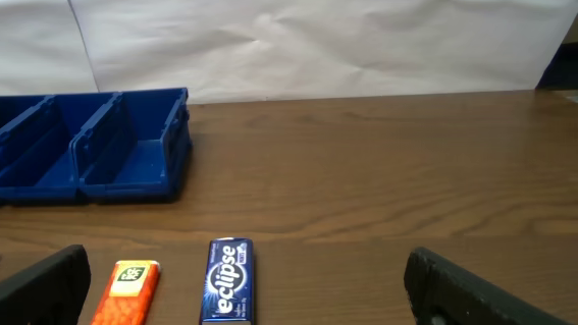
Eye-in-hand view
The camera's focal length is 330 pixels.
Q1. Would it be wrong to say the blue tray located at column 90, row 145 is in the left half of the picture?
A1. no

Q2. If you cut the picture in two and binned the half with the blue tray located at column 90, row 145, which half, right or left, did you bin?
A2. left

